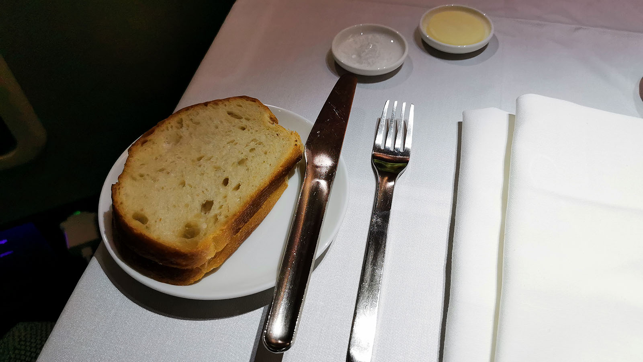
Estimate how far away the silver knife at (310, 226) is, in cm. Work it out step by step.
Edges: (340, 76), (275, 352)
True size parallel to the image plane ≈ 15.5 cm
Size in pixels = √((340 − 275)² + (352 − 76)²) = 284 px
Focal length ≈ 450 px
Distance = focal length × true size ÷ size in pixels = 450 × 15.5 ÷ 284 = 24.6 cm
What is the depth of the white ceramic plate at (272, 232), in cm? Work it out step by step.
Edges: (99, 203), (348, 203)
True size parallel to the image plane ≈ 13.7 cm
Size in pixels = 348 − 99 = 249 px
Distance = focal length × true size ÷ size in pixels = 450 × 13.7 ÷ 249 = 24.8 cm
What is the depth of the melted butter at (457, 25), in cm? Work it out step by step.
Edges: (426, 22), (489, 32)
True size parallel to the image plane ≈ 5.5 cm
Size in pixels = √((489 − 426)² + (32 − 22)²) = 64 px
Distance = focal length × true size ÷ size in pixels = 450 × 5.5 ÷ 64 = 38.7 cm
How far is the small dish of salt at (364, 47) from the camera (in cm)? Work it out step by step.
Edges: (330, 50), (408, 50)
True size parallel to the image plane ≈ 6.4 cm
Size in pixels = 408 − 330 = 78 px
Distance = focal length × true size ÷ size in pixels = 450 × 6.4 ÷ 78 = 36.9 cm
